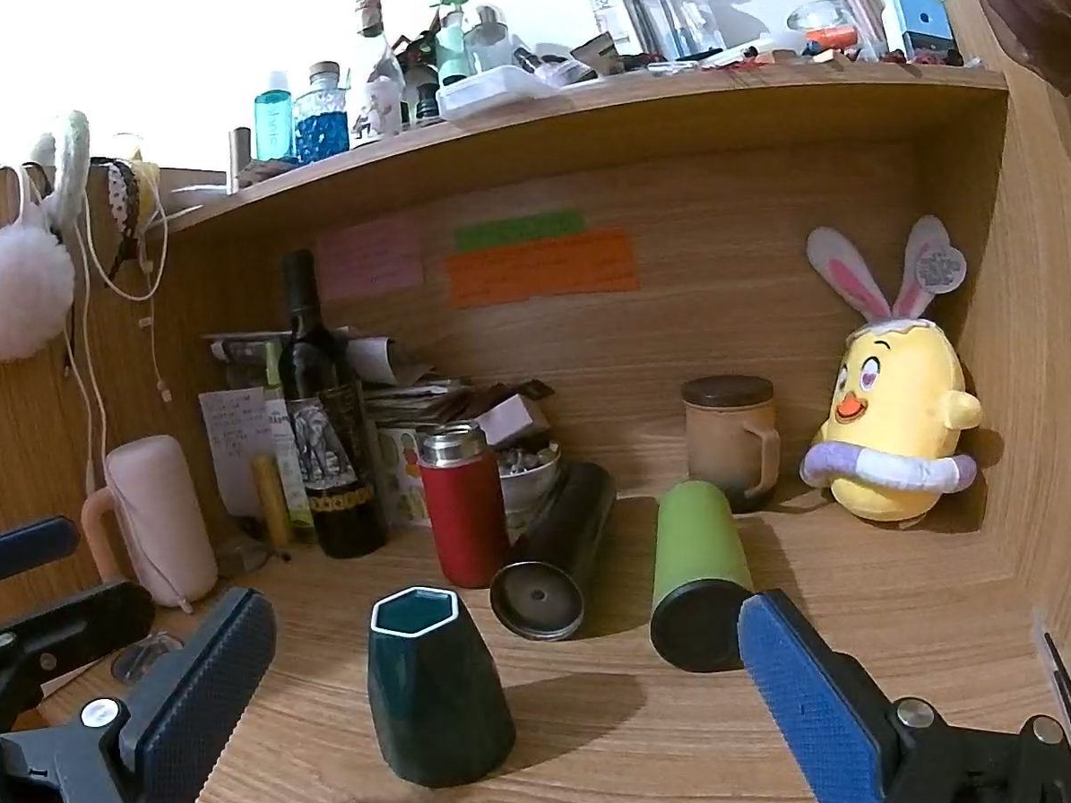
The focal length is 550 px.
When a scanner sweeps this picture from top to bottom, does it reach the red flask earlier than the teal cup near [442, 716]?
yes

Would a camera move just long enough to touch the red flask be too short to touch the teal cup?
no

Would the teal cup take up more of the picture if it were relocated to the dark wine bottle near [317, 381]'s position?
no

